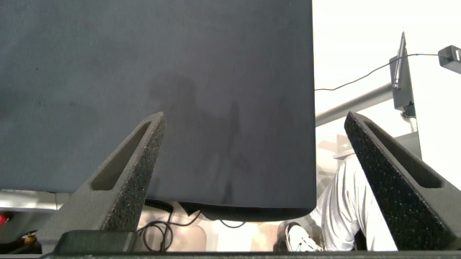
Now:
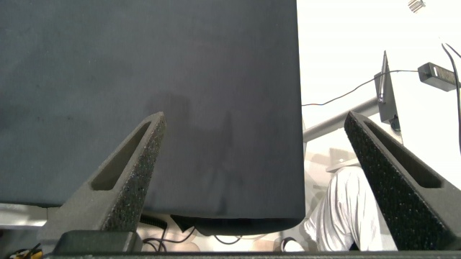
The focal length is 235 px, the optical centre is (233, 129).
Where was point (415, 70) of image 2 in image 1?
[436, 54]
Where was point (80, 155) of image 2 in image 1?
[84, 142]
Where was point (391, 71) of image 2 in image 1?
[409, 55]
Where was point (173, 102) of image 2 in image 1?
[180, 87]
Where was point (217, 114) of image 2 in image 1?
[226, 100]
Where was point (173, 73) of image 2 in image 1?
[180, 55]
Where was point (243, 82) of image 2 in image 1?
[254, 66]
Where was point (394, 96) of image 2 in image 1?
[410, 82]
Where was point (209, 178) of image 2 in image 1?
[217, 167]
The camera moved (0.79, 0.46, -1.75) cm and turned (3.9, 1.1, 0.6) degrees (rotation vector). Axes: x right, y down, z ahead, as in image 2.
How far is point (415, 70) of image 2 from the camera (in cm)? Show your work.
Match in image 1: (436, 54)
Lens distortion: small
Corrected for the turn = (436, 54) rotated by (-3.9, -1.1, -0.6) degrees = (424, 70)
Shift in x = 424 - 415 = 9 px, too small to triangulate
Estimated depth: about 69.5 cm
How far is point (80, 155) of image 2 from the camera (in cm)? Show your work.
Match in image 1: (84, 142)
Lens distortion: small
Corrected for the turn = (84, 142) rotated by (-3.9, -1.1, -0.6) degrees = (77, 160)
Shift in y = 160 - 155 = 5 px, too small to triangulate
Estimated depth: about 30.2 cm
